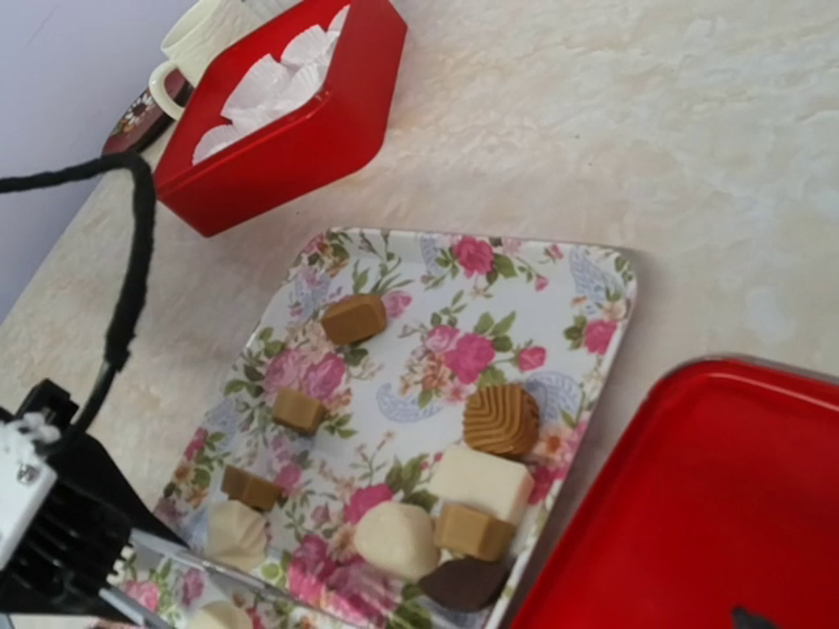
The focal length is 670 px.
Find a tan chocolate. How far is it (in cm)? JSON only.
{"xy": [354, 320], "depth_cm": 32.9}
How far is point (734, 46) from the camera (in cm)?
30.6
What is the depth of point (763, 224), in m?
0.247
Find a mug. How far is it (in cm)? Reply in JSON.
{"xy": [214, 25], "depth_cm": 59.0}
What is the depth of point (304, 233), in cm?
43.3
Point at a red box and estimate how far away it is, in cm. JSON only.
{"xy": [324, 140], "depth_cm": 41.9}
